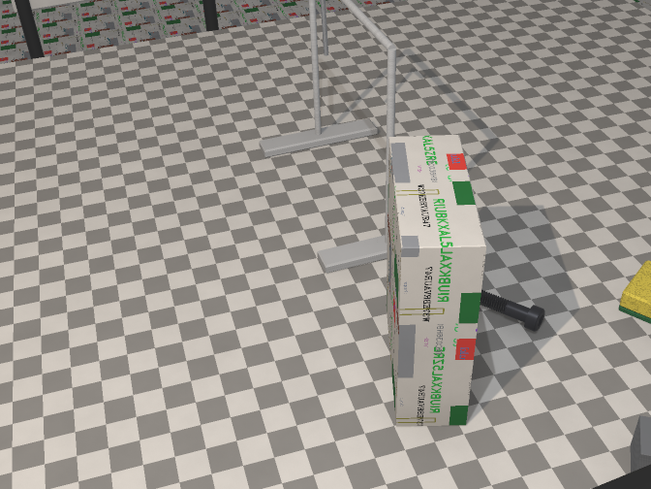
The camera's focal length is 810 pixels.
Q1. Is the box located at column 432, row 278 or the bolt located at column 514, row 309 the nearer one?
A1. the box

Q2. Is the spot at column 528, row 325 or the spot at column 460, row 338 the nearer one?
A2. the spot at column 460, row 338

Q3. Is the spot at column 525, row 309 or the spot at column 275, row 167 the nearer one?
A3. the spot at column 525, row 309

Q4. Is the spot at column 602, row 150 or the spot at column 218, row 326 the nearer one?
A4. the spot at column 218, row 326

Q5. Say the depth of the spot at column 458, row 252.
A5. 59.9cm

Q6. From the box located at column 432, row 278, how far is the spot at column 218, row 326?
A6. 29.6cm

